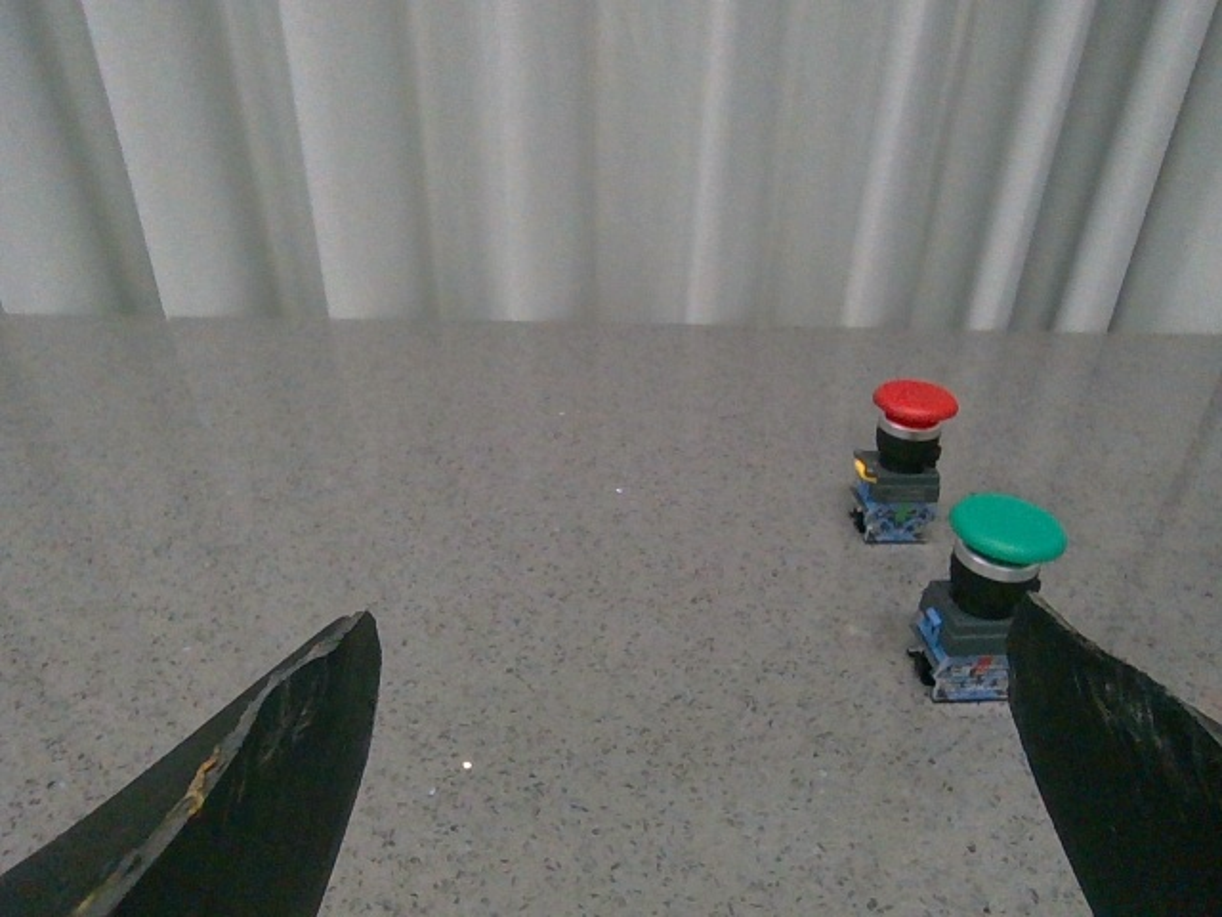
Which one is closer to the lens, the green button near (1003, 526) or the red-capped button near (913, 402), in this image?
green button

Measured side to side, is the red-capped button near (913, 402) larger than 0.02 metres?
yes

